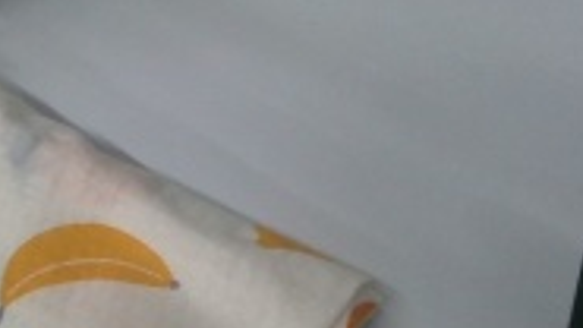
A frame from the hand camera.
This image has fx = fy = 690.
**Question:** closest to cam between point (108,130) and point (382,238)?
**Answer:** point (382,238)

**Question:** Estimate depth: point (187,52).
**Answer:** 19.5 centimeters

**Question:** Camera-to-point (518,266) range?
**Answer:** 14.8 centimeters

